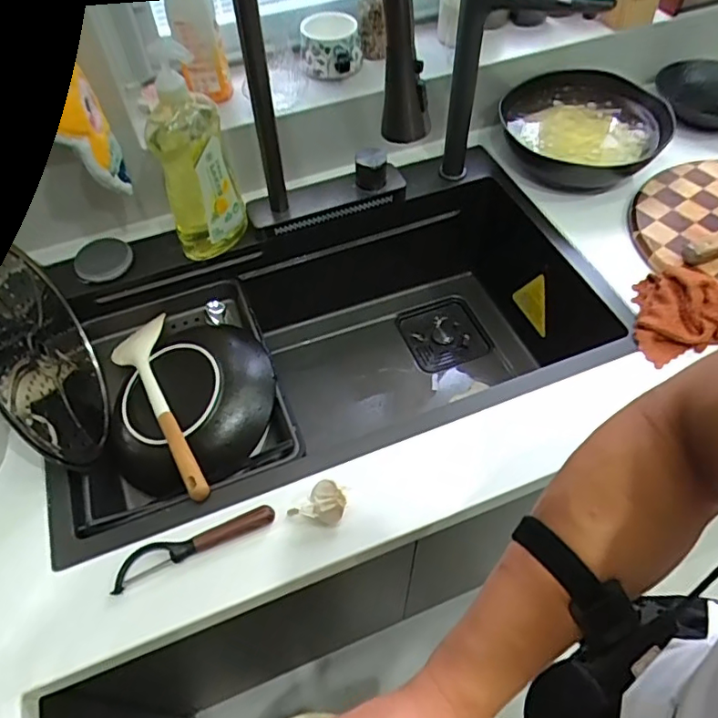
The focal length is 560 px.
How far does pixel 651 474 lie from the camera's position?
1.125ft

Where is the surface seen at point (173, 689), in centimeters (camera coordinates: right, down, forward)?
(-33.4, 59.5, 100.9)

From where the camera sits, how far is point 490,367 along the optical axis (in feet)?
3.04

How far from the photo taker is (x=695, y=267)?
28.10 inches

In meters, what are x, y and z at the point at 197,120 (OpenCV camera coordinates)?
(-0.193, -0.284, 0.668)

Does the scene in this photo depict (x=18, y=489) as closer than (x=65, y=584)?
No

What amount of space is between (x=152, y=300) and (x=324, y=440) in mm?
326

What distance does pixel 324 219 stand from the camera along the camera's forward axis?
2.696 ft

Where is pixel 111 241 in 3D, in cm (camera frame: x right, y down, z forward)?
(-35.1, -16.6, 79.4)

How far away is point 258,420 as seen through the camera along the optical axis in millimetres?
668

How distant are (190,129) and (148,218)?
20.2 cm

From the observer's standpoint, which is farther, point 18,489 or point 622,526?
point 18,489

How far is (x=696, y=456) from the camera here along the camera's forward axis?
0.33m

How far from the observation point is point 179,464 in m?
0.61

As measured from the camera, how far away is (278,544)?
0.56m

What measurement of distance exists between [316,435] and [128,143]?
48.2 cm

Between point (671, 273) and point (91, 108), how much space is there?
716 millimetres

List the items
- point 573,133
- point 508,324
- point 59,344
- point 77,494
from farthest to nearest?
point 508,324
point 573,133
point 59,344
point 77,494

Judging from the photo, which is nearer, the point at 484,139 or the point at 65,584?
the point at 65,584

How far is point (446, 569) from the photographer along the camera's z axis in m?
1.03

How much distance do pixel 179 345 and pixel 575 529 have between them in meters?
0.52

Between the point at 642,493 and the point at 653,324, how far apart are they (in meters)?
0.40

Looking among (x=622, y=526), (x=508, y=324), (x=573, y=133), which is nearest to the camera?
(x=622, y=526)
